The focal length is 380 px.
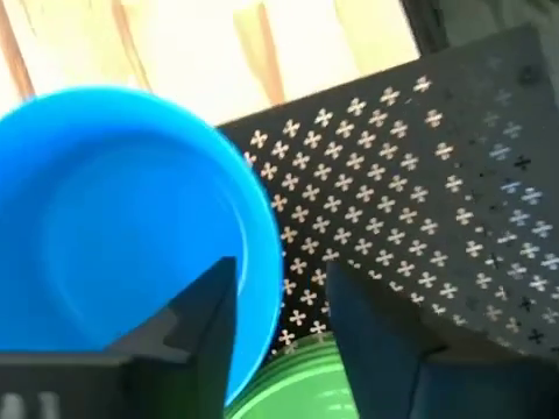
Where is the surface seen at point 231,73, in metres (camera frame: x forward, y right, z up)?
(0.320, -0.042, 0.116)

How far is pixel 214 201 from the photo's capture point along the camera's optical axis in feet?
0.558

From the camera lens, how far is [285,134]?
18.5cm

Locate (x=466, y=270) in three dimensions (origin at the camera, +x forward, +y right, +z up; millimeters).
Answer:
(185, 89, -29)

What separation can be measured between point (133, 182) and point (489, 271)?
17.1 cm

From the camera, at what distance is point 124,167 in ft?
0.523

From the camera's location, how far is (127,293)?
0.163 metres

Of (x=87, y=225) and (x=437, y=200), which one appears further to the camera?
(x=437, y=200)

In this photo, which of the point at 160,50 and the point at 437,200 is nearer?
the point at 437,200

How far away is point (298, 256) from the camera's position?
0.611 ft

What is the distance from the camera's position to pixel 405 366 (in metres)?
0.065

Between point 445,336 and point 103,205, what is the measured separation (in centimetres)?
14.5

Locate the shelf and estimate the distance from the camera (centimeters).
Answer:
[438,175], 18.5 centimeters

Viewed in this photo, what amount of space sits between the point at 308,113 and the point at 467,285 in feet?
0.369

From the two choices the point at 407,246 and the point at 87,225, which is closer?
the point at 87,225

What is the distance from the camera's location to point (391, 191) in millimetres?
185

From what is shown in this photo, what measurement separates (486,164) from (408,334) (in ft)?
0.483

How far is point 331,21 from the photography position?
1.056ft
